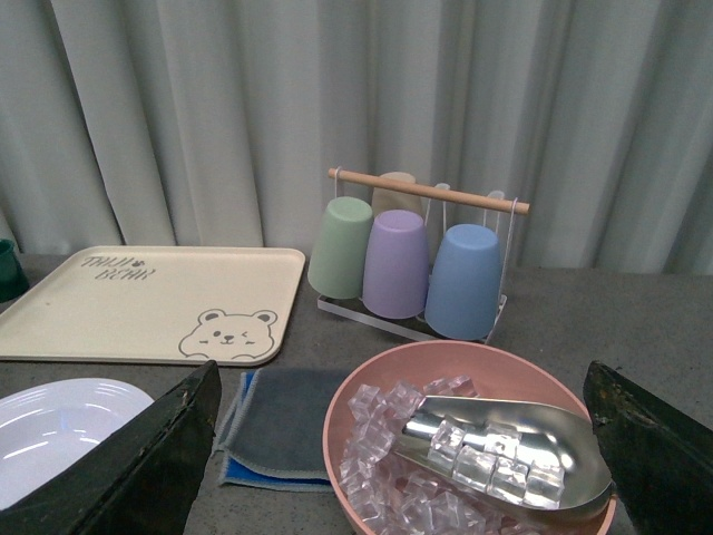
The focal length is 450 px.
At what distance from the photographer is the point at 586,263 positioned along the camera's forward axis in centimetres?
71.7

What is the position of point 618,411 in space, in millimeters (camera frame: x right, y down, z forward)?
(52, 28, 88)

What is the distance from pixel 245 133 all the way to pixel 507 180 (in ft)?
1.266

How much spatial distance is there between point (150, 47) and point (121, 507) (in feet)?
2.197

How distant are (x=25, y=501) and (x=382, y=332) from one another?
1.683 feet

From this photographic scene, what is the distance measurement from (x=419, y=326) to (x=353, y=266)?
110 millimetres

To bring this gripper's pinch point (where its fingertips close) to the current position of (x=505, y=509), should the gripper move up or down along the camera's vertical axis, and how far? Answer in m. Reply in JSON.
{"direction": "down", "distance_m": 0.131}

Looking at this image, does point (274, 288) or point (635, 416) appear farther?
point (274, 288)

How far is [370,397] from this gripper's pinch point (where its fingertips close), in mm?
272

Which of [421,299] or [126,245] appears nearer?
[421,299]

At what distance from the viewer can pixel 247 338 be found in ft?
1.820

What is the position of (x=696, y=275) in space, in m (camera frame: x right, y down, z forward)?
(0.529, 0.004, 0.684)

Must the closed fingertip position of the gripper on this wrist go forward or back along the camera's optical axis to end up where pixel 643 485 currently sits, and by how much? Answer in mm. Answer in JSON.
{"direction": "back", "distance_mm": 18}

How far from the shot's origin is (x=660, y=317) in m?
0.594

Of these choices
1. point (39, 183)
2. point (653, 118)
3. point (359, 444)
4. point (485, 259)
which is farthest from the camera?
point (39, 183)

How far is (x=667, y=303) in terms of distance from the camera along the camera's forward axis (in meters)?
0.620

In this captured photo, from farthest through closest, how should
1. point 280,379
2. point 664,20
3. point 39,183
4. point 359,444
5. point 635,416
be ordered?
point 39,183 > point 664,20 > point 280,379 > point 359,444 > point 635,416

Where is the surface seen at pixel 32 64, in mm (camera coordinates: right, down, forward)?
(-427, -275, 579)

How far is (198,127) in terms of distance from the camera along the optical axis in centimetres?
61.4

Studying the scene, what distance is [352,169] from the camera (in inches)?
25.58

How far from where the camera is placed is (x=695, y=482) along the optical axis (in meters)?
0.071

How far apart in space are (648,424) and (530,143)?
629mm

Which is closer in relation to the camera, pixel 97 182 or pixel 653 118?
pixel 653 118

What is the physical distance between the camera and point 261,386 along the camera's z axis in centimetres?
46.1

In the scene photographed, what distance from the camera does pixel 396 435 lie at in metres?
0.342

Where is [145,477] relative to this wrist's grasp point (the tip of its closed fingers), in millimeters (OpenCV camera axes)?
(-42, 10, -30)

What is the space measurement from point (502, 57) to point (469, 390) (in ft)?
1.469
